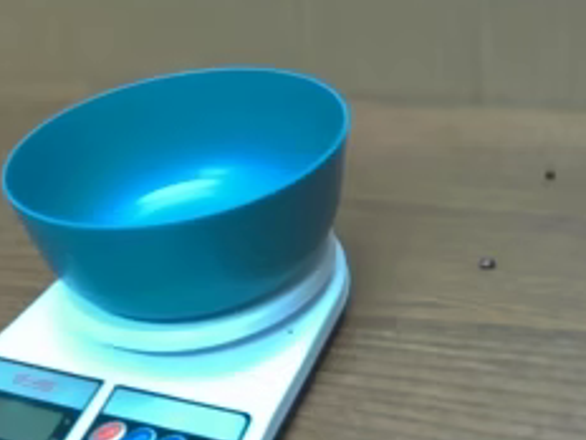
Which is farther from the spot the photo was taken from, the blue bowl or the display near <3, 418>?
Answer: the blue bowl
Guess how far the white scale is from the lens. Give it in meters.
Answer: 0.342m
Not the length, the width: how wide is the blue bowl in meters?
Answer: 0.137m
